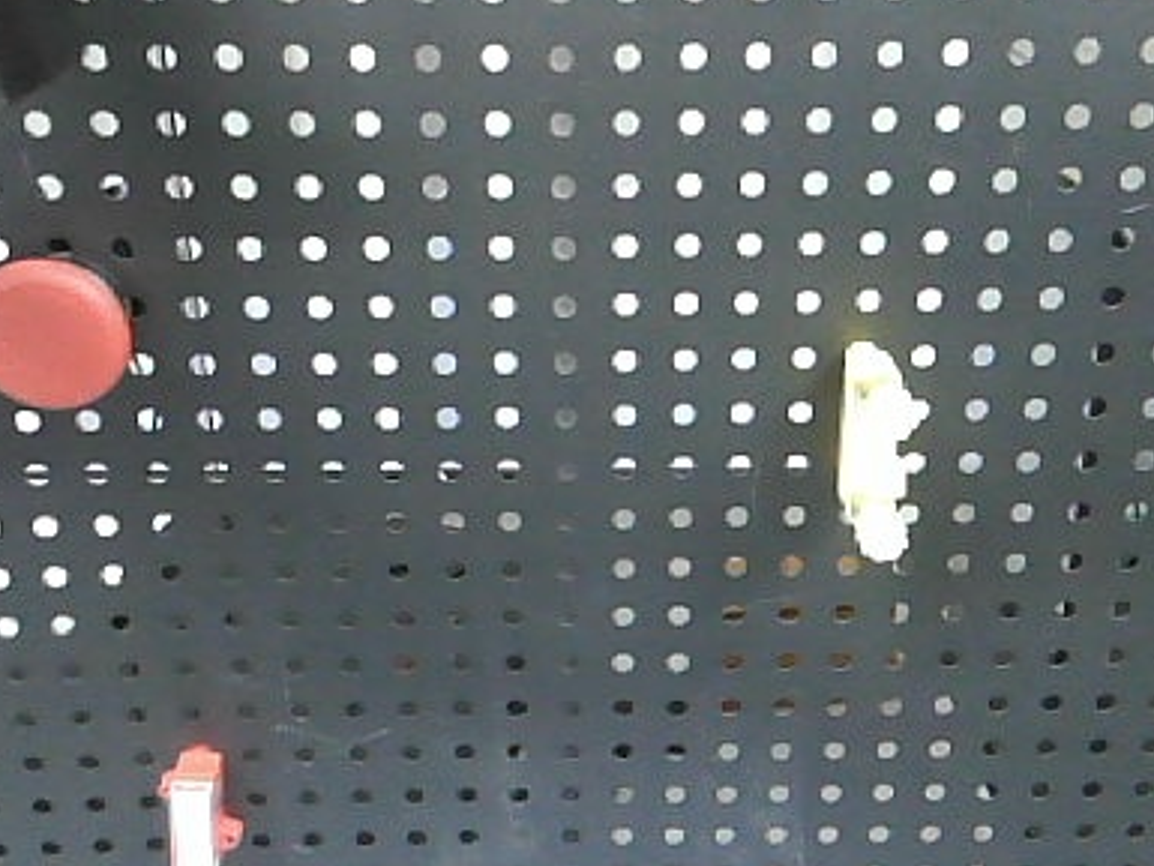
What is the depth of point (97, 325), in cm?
35.8
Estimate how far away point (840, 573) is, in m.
0.42
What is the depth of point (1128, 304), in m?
0.39
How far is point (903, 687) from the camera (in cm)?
43.3
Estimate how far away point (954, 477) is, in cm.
40.5
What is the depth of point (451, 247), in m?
0.37
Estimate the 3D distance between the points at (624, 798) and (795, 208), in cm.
18.8
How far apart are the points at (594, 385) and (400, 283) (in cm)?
5.8
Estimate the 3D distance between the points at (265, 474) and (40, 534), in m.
0.07
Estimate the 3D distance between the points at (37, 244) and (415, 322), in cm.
9.6
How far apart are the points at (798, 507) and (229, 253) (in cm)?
16.6
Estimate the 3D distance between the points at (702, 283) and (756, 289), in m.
0.01
